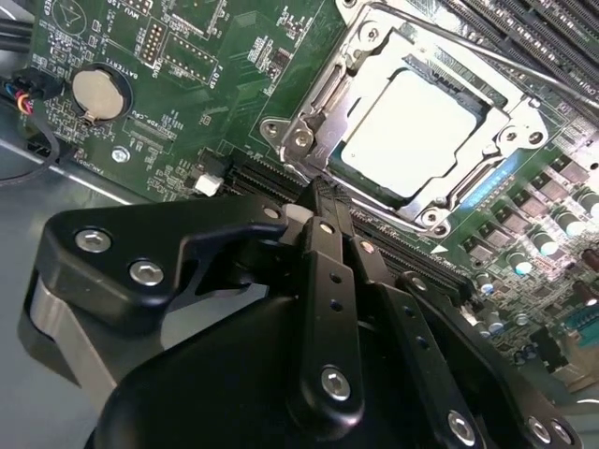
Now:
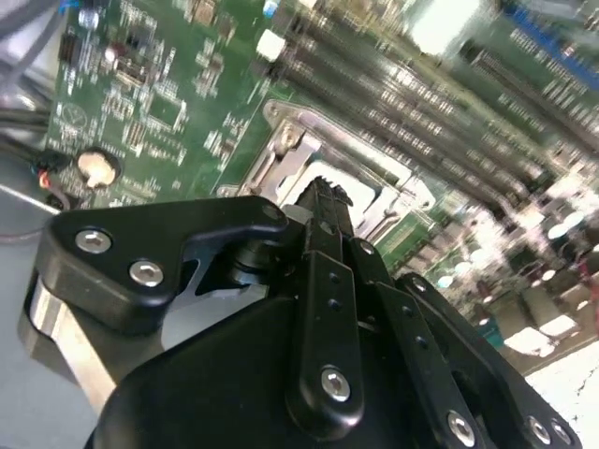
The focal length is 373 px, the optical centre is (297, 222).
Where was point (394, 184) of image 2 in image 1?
[501, 109]
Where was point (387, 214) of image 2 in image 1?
[485, 155]
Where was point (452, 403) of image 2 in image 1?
on the gripper
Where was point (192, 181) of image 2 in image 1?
[227, 113]
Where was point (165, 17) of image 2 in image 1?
out of view
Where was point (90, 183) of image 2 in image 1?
[88, 117]
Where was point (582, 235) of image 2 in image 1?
out of view
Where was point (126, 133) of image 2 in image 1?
[141, 40]
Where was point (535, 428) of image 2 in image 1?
on the gripper
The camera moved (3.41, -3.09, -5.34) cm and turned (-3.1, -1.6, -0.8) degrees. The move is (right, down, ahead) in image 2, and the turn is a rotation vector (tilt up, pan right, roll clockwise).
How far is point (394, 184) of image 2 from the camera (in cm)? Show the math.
Match in image 1: (501, 109)
Lens distortion: small
With the camera's turn undone = (501, 109) rotated by (3.1, 1.6, 0.8) degrees = (520, 88)
Parallax in x = 520 − 394 = 126 px
Pixels from centre = 520 − 297 = 223 px
Depth = (focal length × move right − pixels from centre × move ahead) / parallax = (373 × 3.41 − 223 × (-5.34)) / 126 = (1271.93 − (-1190.82)) / 126 = 2462.75 / 126 = 19.5 cm
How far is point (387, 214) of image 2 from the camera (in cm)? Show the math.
Match in image 1: (485, 155)
Lens distortion: small
With the camera's turn undone = (485, 155) rotated by (3.1, 1.6, 0.8) degrees = (502, 136)
Parallax in x = 502 − 387 = 115 px
Pixels from centre = 502 − 297 = 205 px
Depth = (focal length × move right − pixels from centre × move ahead) / parallax = (373 × 3.41 − 205 × (-5.34)) / 115 = (1271.93 − (-1094.7)) / 115 = 2366.63 / 115 = 20.6 cm
